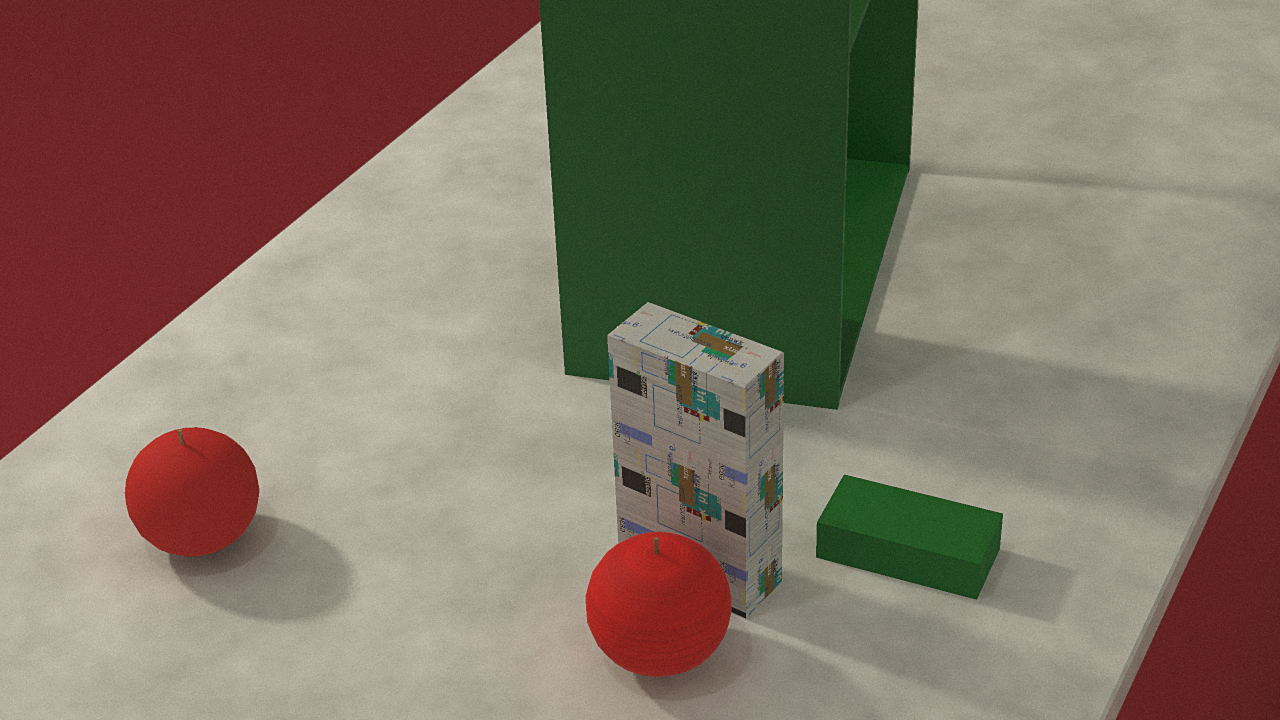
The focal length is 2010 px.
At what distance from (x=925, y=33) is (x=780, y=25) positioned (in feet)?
1.962

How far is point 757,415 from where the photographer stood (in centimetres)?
105.4

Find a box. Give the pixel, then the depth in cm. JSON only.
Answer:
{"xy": [700, 443], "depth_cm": 107.4}

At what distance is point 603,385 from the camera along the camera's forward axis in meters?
1.311

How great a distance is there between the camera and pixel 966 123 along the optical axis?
5.168 ft

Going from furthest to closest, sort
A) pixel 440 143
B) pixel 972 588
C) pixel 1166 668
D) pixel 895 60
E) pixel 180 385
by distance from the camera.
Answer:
pixel 1166 668 → pixel 440 143 → pixel 895 60 → pixel 180 385 → pixel 972 588

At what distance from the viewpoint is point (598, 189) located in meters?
1.230

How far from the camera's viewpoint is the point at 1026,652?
1.098 m

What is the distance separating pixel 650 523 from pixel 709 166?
0.221m

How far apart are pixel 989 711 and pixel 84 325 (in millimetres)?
1792

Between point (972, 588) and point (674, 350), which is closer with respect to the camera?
point (674, 350)

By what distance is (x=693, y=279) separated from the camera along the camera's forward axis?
49.25 inches

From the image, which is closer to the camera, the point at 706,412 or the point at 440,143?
the point at 706,412

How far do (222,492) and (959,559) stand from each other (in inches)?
16.52

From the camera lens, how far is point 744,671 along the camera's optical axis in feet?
3.587

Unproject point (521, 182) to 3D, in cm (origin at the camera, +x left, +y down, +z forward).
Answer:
(9.0, -13.5, 152.5)

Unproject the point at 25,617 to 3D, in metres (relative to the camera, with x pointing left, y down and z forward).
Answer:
(0.351, 0.147, 1.148)

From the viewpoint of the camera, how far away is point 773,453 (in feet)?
3.561
